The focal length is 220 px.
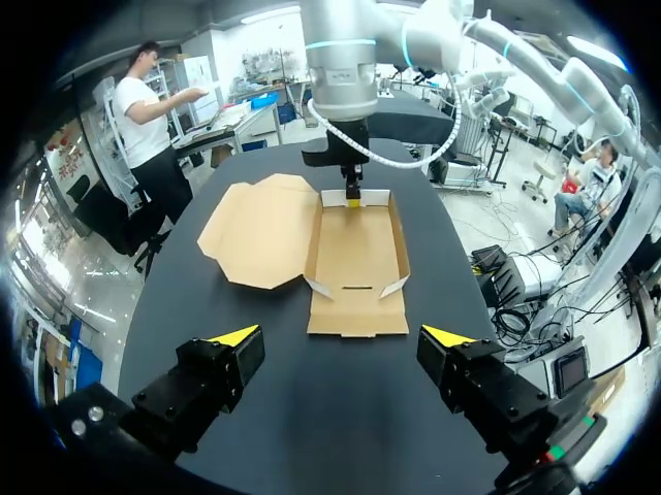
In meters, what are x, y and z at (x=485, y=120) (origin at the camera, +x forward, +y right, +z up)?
(1.266, 1.242, 1.154)

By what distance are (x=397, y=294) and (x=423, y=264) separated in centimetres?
7.9

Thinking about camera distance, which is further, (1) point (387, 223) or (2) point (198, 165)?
(2) point (198, 165)

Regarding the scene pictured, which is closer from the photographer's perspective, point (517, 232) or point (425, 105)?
point (425, 105)

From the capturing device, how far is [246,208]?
0.36 metres

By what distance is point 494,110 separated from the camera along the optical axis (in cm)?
133.0

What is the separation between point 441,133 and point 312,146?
1.09 meters

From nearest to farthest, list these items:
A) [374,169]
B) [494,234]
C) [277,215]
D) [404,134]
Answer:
[277,215] < [374,169] < [404,134] < [494,234]

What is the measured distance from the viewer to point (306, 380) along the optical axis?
0.819 ft

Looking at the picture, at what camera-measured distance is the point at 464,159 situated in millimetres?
1445

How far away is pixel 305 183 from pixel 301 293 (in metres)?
0.24

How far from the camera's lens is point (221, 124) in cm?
110.1

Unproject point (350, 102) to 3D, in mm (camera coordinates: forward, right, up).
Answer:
(241, 14, 206)

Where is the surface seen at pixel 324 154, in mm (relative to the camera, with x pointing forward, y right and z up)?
(338, -26, 171)

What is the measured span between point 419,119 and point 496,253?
96.2 cm

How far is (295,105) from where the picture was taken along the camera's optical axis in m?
3.34

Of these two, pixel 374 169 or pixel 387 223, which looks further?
pixel 374 169

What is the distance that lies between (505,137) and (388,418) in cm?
474.1

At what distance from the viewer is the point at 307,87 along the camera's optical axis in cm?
309.2

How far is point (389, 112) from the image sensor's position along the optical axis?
3.242 ft

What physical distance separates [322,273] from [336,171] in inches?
13.13

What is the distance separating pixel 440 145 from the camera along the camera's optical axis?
3.636ft

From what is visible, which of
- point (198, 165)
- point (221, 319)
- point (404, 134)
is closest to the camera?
point (221, 319)
